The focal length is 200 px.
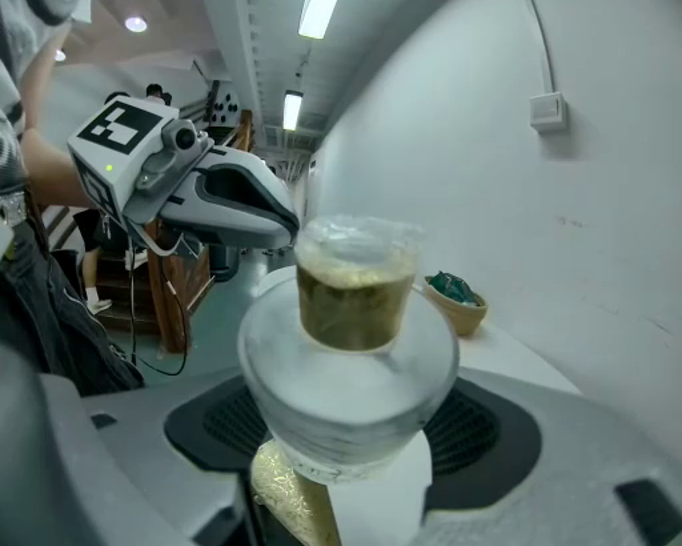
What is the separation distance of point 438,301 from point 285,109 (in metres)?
2.943

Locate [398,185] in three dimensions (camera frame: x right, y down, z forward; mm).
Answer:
(310, -466, 996)

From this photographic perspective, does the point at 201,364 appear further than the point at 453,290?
Yes

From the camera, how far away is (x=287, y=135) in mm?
3348

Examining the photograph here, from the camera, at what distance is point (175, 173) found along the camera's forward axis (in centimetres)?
12.2

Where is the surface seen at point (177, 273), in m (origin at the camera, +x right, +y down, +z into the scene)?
(-1.005, 0.011, 1.041)

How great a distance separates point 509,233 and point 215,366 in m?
1.696

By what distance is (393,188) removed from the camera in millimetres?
1047

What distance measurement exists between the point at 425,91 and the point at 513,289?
0.975 m

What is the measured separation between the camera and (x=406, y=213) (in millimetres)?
929

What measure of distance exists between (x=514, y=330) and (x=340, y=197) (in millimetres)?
1893

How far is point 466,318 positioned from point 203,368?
1.513 metres

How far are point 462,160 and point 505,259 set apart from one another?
0.383 meters

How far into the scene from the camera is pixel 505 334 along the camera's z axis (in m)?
0.436

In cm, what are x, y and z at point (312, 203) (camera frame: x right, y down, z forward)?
(-52.5, -127.9, 352.3)

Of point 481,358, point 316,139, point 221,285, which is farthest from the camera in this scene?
point 316,139

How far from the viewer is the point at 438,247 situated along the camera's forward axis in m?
0.726

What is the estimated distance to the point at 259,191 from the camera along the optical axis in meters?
0.151

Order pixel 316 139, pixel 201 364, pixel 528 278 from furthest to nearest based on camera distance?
pixel 316 139, pixel 201 364, pixel 528 278

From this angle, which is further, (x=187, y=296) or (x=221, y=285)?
(x=221, y=285)

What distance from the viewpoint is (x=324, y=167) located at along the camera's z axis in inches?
109.93

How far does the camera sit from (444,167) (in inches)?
26.84

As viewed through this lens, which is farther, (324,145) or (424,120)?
(324,145)
